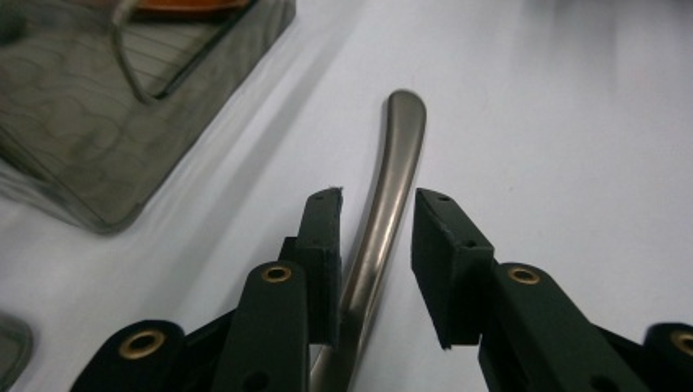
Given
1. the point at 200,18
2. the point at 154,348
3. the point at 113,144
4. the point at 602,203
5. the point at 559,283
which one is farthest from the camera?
the point at 200,18

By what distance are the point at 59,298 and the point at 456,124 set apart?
16.6 cm

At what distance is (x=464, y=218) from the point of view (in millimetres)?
82

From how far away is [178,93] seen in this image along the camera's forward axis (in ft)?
0.402

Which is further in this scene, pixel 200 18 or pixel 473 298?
pixel 200 18

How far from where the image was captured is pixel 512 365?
63mm

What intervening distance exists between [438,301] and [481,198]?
0.262 feet

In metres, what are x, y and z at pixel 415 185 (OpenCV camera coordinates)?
(0.029, -0.004, 0.147)

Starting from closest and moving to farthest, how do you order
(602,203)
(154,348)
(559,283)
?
(154,348), (559,283), (602,203)

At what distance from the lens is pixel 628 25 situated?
22.7 cm

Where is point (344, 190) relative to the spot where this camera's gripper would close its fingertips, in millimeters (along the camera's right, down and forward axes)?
(-11, -10, 28)

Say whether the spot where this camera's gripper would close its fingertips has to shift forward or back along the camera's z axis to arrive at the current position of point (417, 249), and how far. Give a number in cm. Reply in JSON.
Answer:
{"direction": "back", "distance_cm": 1.9}

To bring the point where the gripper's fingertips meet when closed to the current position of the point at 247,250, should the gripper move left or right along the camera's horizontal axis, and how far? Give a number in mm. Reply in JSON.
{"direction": "left", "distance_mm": 44}

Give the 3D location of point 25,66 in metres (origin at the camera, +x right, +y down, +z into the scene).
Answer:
(-0.066, -0.027, 0.073)

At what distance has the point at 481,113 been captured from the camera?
17.2 cm

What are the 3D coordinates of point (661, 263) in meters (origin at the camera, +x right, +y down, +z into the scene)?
(0.126, 0.027, 0.141)

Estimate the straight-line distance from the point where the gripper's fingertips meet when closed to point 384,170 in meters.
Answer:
0.037

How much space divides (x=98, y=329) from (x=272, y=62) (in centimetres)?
13.1

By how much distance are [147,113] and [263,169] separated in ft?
0.149

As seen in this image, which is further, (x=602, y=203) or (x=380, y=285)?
(x=602, y=203)

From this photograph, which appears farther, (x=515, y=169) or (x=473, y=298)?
(x=515, y=169)

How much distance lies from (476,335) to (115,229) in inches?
4.57

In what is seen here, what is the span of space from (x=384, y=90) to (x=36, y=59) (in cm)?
13.2

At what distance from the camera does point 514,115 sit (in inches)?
6.86

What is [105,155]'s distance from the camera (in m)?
0.102

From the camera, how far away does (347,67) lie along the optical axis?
0.178m

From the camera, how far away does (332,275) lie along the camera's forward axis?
0.245ft
